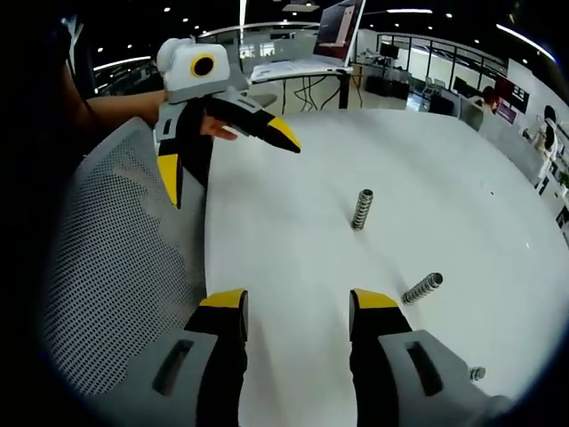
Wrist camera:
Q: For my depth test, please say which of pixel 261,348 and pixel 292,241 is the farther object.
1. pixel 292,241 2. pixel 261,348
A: 1. pixel 292,241
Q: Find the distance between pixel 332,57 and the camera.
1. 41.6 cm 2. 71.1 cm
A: 1. 41.6 cm
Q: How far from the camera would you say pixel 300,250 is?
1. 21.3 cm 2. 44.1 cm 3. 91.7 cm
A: 1. 21.3 cm
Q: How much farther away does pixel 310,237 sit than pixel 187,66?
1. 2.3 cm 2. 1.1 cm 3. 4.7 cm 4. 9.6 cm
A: 4. 9.6 cm
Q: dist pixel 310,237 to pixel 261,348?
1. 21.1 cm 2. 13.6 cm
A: 2. 13.6 cm
